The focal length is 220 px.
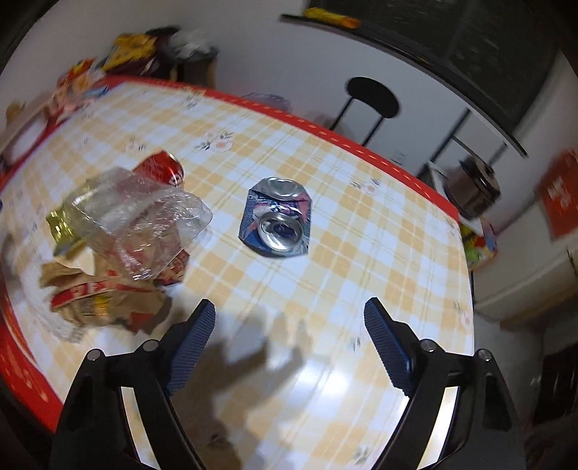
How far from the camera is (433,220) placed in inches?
13.77

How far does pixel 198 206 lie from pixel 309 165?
21.3 centimetres

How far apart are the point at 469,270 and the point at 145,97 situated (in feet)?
6.547

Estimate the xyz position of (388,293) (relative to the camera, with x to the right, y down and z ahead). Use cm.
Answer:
(13.2, 6.9, 26.3)

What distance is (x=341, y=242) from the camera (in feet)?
0.944

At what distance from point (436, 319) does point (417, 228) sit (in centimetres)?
15.6

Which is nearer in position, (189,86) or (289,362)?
(289,362)

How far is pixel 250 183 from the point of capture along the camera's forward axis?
31.0 cm

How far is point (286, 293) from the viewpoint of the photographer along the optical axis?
24.2 cm

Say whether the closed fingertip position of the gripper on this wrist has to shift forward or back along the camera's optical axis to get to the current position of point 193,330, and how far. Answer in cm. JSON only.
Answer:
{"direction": "back", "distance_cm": 4.7}

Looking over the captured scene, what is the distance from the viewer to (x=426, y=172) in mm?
1103

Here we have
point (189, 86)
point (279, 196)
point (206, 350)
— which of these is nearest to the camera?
point (206, 350)

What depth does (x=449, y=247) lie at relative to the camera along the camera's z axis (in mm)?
321

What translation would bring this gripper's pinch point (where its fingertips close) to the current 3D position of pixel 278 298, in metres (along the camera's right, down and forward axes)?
(-0.011, 0.027, 0.108)

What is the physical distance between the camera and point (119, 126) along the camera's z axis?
337mm

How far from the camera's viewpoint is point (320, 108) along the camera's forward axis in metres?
1.093

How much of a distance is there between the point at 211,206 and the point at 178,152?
0.137 meters

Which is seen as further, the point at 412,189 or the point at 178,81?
the point at 178,81

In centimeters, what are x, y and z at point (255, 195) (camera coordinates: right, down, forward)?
(-4.3, -6.0, 29.2)

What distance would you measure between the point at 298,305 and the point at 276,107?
1.143 m

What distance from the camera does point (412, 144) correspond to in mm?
1075

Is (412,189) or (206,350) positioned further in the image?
(412,189)

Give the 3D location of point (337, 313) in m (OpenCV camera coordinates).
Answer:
(0.058, 0.083, 0.240)

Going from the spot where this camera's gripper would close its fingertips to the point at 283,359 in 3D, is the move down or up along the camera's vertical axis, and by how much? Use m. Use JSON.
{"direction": "down", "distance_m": 0.087}

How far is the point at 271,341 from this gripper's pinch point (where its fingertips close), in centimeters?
10.9

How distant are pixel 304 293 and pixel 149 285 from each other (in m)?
0.162

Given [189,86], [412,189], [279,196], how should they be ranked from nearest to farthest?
1. [279,196]
2. [412,189]
3. [189,86]
